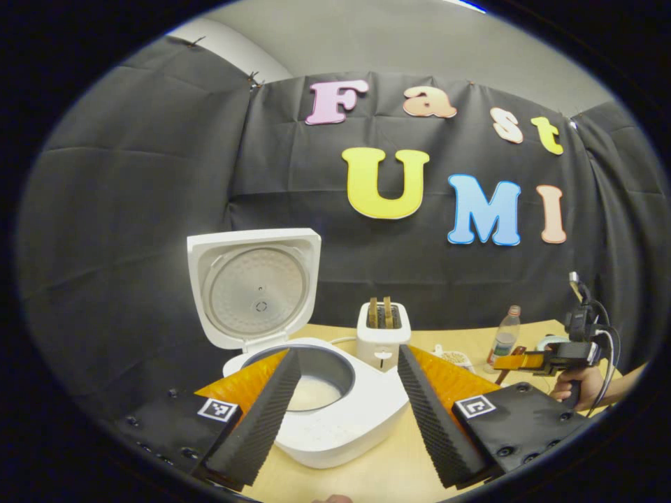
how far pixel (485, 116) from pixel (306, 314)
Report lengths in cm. 119.3 centimeters.
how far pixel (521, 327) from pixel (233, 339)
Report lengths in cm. 106.5 centimeters.
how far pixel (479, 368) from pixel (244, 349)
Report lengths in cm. 64.1 centimeters.
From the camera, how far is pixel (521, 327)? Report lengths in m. 0.661 meters.
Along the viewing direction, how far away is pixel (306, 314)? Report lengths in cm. 49.2 centimeters.
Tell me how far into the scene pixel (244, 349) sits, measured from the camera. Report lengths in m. 0.397 meters.
